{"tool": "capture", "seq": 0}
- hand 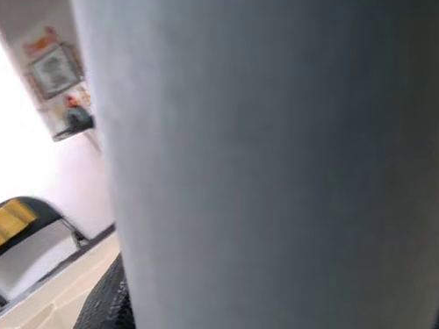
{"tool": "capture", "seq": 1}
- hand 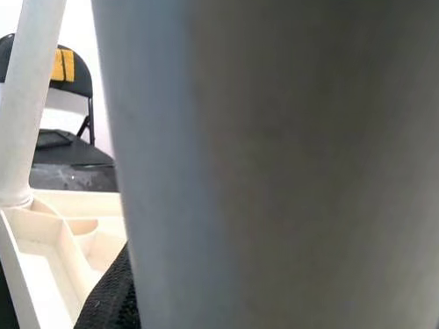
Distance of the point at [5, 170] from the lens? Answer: 33.5 cm
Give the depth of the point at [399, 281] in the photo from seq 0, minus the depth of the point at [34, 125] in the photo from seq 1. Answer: -29.1 cm
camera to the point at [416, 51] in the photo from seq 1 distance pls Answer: 4.0 cm
